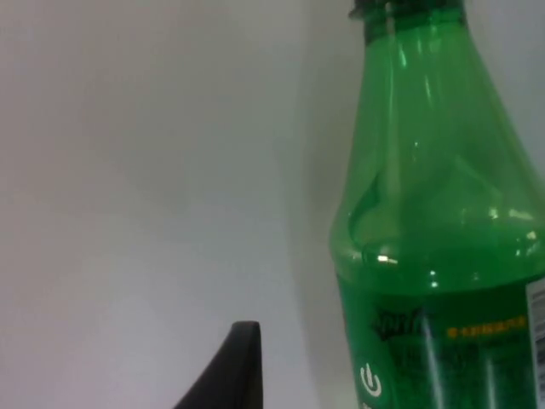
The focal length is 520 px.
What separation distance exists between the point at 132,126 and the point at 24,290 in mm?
66

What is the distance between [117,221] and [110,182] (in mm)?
13

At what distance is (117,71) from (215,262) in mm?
69

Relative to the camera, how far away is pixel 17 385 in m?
0.181

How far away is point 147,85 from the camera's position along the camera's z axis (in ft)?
0.547

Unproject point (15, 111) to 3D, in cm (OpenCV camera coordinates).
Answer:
(-8.3, -3.3, 16.8)

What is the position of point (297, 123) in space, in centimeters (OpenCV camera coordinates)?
(0.7, -2.9, 16.9)

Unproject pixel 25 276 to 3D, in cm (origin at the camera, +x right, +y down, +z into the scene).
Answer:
(-8.3, 2.1, 17.6)

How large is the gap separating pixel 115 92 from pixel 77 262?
5.7 cm

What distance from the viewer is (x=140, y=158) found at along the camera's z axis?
170mm

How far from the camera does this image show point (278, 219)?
17.3cm

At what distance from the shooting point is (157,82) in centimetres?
16.6

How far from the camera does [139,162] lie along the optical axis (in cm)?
17.0

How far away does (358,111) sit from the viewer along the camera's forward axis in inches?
6.58

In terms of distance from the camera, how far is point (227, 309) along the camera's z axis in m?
0.178

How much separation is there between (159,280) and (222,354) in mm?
86

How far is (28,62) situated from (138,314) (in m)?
0.088

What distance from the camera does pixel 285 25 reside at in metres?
0.164
